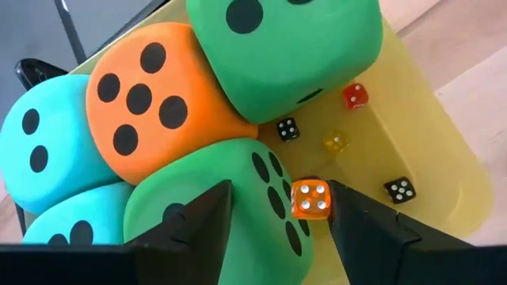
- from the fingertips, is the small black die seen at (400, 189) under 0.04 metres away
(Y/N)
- N
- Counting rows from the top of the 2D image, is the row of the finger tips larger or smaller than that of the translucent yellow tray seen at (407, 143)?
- larger
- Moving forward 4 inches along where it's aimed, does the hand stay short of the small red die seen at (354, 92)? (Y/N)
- N
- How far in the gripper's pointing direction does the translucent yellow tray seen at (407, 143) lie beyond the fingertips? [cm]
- 6.1 centimetres
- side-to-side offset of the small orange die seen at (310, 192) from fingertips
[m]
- right 0.011 metres
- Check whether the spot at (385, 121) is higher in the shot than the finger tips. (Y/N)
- Y
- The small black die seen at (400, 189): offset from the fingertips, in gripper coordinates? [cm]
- right 8.1 centimetres, down 2.6 centimetres and forward 4.6 centimetres
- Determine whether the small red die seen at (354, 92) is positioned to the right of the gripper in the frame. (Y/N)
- Y
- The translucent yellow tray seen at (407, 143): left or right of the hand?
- right
